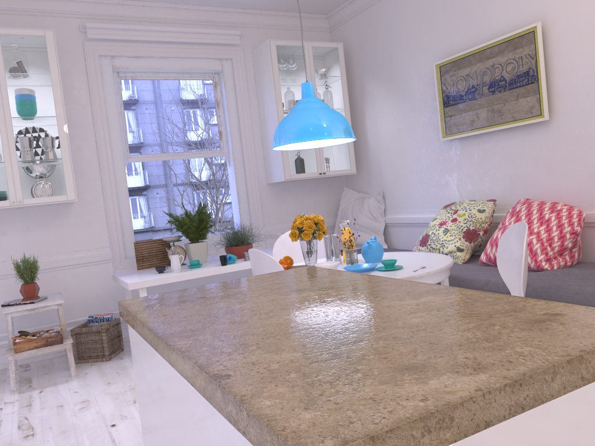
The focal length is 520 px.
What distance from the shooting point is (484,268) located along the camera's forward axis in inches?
132

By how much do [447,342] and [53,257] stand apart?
411 centimetres

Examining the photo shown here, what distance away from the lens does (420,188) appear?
4.58 metres

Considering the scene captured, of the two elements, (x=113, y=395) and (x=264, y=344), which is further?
(x=113, y=395)

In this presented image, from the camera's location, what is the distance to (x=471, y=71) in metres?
3.83

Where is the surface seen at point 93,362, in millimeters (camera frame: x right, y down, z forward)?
(-1548, 1062, 3917)

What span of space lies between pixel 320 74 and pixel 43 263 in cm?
301

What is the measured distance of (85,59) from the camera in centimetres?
437

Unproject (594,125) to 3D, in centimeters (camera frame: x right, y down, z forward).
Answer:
(181, -59, 314)

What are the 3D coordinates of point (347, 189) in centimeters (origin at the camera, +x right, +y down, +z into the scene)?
(52, -35, 534)

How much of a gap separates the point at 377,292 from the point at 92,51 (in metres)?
4.04

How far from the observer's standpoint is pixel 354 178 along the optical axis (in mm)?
5463

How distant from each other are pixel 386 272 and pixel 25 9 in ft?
11.8

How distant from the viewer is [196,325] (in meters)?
1.11

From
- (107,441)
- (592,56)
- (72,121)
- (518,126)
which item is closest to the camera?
(107,441)

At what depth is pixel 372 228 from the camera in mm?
5072

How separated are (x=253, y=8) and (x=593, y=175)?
340 cm

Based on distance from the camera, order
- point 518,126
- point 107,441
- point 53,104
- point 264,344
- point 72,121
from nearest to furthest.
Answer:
point 264,344, point 107,441, point 518,126, point 53,104, point 72,121

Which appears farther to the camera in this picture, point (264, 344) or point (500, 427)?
point (264, 344)

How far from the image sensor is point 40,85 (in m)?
3.86

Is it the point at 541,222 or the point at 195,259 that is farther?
the point at 195,259

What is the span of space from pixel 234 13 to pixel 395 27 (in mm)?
1549

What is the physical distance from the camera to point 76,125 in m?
4.34
